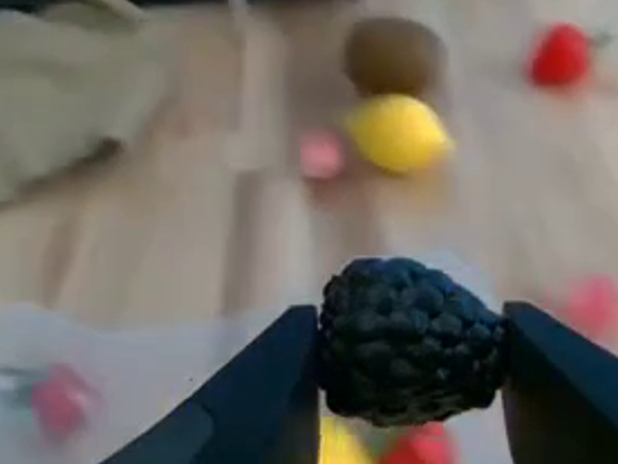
To separate the small red fruit at (x=563, y=54) from the yellow lemon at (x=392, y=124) by inserting the gripper between them, on which side of the yellow lemon does it enter in the image, left or right?
A) right
B) left

A) right

In a horizontally flipped copy of this photo, which side would the small red fruit at (x=563, y=54) be on compared with the yellow lemon, left or right?
A) right
B) left

B) left

In pixel coordinates where y counts downward from the top row, which of the yellow lemon or the small red fruit at (x=563, y=54) has the smaller y value?
A) the yellow lemon
B) the small red fruit

B) the small red fruit

Is the blackberry closer to the image's right edge than to its left edge?
A) no
B) yes

B) yes

